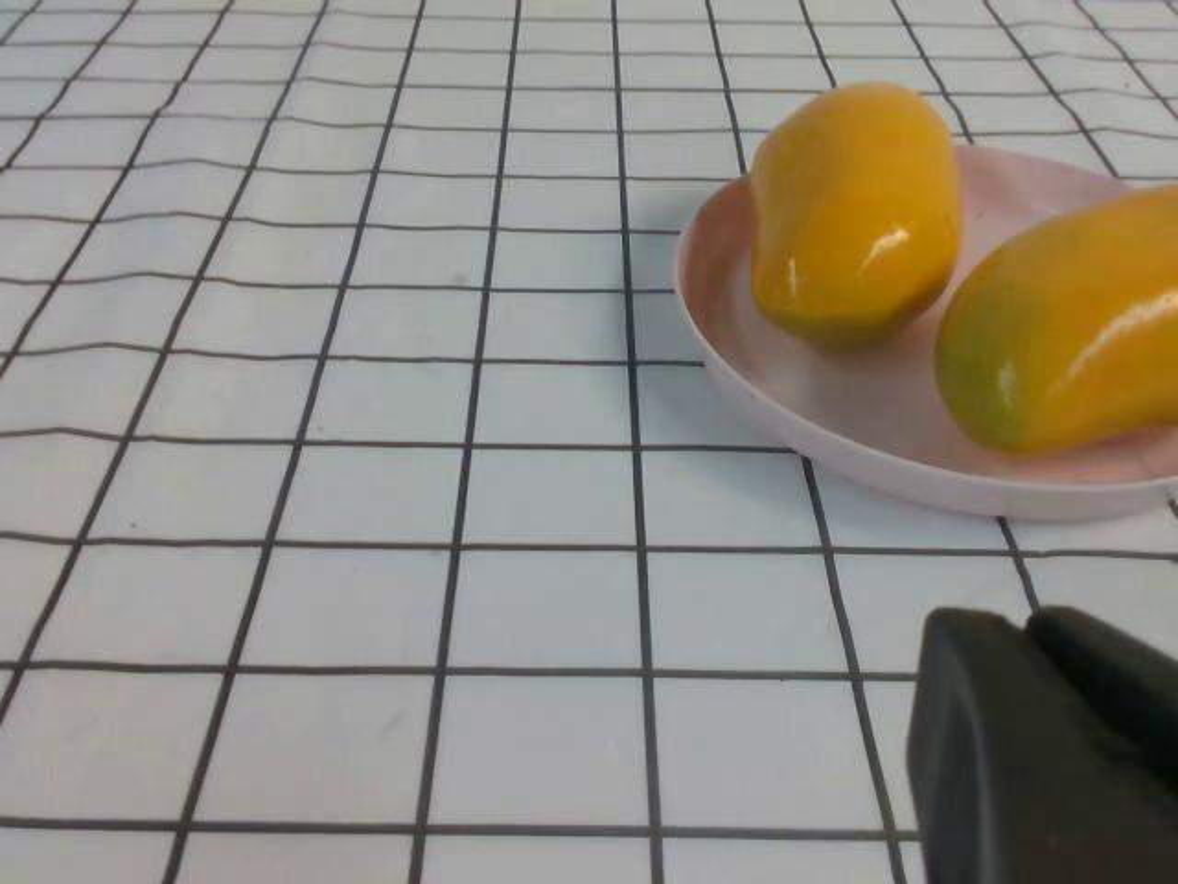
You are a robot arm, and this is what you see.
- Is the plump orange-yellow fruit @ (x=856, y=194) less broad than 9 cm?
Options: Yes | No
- Yes
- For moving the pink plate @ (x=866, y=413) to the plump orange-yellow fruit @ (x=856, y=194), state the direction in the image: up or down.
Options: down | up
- up
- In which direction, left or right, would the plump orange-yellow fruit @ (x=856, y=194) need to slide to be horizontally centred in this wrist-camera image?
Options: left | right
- left
